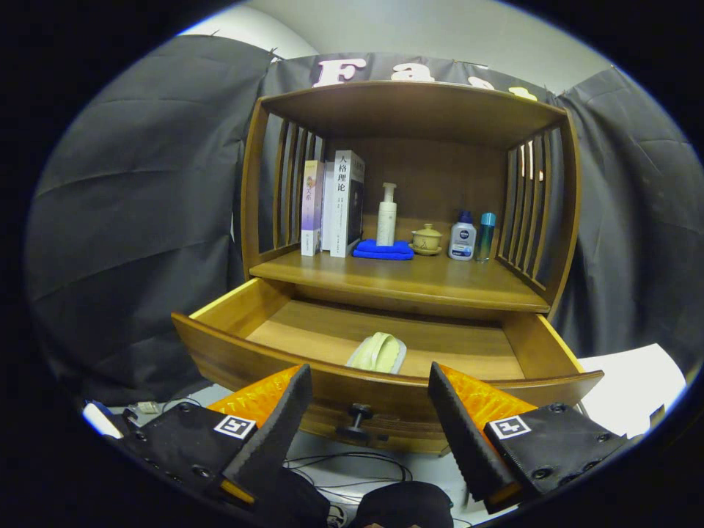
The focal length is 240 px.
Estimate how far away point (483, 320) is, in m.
0.491
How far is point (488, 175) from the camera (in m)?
0.575
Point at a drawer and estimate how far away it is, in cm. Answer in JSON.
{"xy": [268, 328], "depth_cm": 40.8}
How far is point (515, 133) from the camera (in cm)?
37.9
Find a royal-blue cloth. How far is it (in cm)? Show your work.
Pixel: (397, 251)
Edge pixels: (355, 248), (412, 251)
Span in pixels = √((412 − 355)² + (251 − 248)²) = 57 px
Physical span ≈ 12.8 cm
Depth = focal length × physical span ÷ span in pixels = 240 × 12.8 ÷ 57 = 53.9 cm
